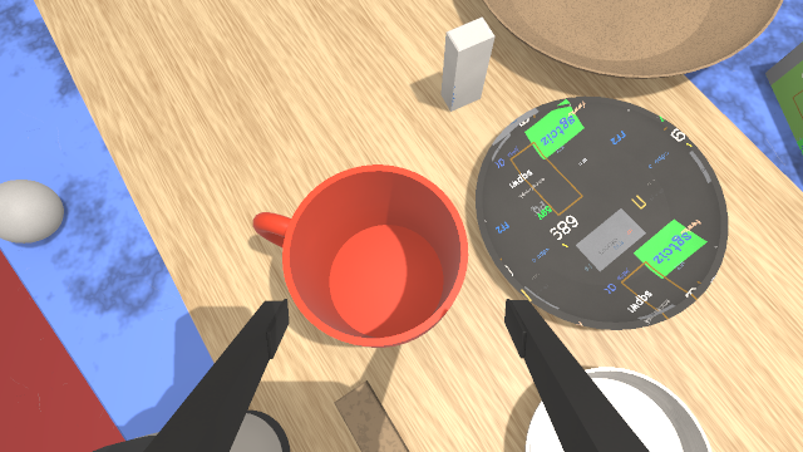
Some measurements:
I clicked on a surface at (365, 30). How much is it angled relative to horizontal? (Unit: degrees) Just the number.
0

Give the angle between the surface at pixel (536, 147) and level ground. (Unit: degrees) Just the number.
21

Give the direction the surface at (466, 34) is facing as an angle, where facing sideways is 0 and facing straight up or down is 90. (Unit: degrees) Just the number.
90

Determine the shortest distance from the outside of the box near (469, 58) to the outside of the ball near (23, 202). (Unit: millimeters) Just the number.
258

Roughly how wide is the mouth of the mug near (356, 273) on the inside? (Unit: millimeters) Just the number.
79

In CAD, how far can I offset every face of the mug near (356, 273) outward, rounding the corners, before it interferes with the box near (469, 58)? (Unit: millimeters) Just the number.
83

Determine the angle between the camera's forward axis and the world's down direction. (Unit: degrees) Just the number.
17

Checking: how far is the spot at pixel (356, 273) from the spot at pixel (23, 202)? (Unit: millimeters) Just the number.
201

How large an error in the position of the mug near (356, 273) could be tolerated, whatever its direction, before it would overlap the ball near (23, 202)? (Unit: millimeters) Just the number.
140

